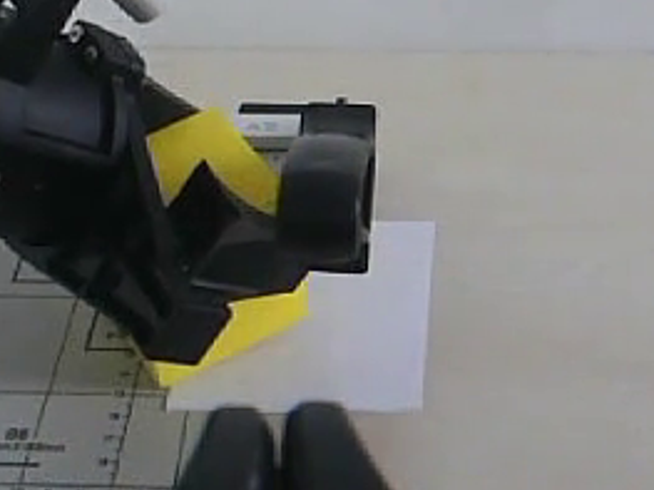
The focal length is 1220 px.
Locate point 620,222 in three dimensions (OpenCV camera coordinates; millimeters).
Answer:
(134, -11, 567)

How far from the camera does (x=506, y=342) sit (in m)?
0.505

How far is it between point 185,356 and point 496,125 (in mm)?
278

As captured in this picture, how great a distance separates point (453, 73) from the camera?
2.204 feet

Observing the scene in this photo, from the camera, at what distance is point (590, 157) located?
60.6 centimetres

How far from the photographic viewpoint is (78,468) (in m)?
0.406

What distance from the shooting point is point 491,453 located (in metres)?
0.460

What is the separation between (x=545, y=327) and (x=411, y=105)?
0.585ft

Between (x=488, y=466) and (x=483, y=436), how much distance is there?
0.58 inches

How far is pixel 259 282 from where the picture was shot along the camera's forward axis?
0.390 m

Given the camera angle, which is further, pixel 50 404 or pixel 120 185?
pixel 50 404

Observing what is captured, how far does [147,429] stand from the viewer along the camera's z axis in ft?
1.375

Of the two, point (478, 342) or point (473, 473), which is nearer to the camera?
point (473, 473)

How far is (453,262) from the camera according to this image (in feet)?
1.787

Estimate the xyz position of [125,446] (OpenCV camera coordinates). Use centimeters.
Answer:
(-6.7, 6.7, 41.3)

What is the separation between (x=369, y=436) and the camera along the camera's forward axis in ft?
1.531

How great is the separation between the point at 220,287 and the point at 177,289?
0.048 feet

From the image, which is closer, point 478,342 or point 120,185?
point 120,185

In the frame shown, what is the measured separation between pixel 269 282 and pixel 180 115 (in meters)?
0.081

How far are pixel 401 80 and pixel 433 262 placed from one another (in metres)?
0.159

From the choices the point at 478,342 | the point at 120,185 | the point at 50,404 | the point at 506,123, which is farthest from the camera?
the point at 506,123

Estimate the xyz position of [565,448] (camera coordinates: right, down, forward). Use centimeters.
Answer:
(8.8, 7.5, 46.1)

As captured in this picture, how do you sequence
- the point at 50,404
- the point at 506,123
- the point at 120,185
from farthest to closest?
the point at 506,123 > the point at 50,404 > the point at 120,185
